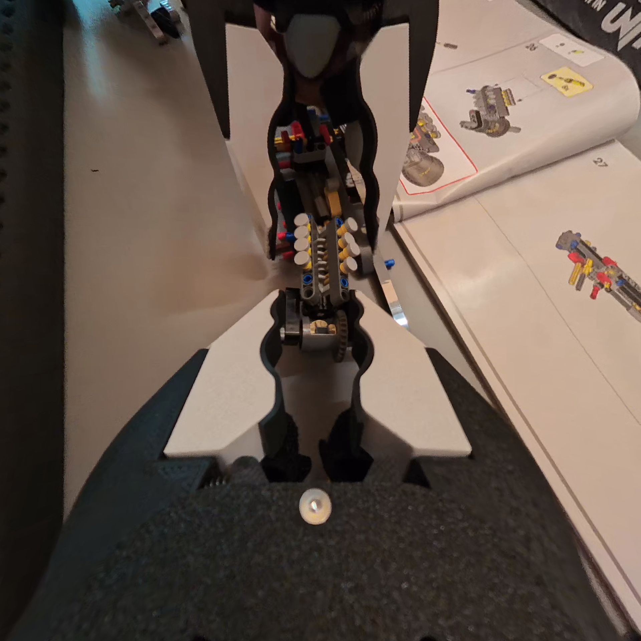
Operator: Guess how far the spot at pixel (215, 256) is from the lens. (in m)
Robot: 0.192 m.
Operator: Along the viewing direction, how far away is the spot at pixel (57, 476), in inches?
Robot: 6.0 in.
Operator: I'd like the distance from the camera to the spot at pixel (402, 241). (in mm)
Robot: 190 mm.
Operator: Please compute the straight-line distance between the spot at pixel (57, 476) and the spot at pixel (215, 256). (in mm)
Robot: 158 mm.
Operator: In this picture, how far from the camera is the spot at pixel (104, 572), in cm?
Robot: 4.2 cm.
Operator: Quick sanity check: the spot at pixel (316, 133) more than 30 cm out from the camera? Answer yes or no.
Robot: No.
